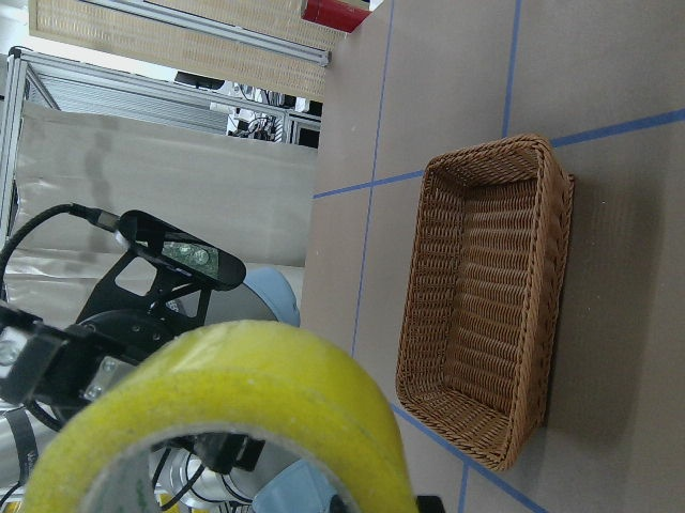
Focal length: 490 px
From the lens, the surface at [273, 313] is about 17.6 in away.
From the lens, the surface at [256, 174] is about 77.9 in away.
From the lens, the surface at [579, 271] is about 20.4 in away.
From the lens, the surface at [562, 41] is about 22.4 in away.
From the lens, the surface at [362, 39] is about 46.5 in away.
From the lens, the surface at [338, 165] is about 49.5 in away.
